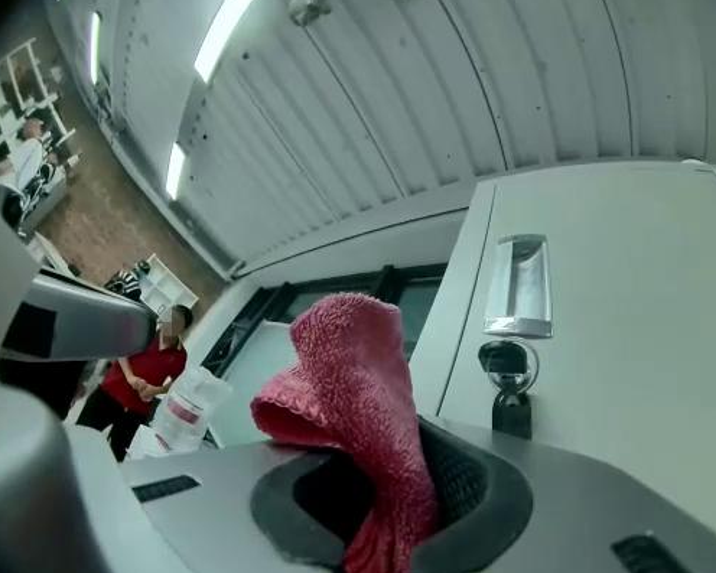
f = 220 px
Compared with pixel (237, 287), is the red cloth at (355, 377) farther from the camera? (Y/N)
N.
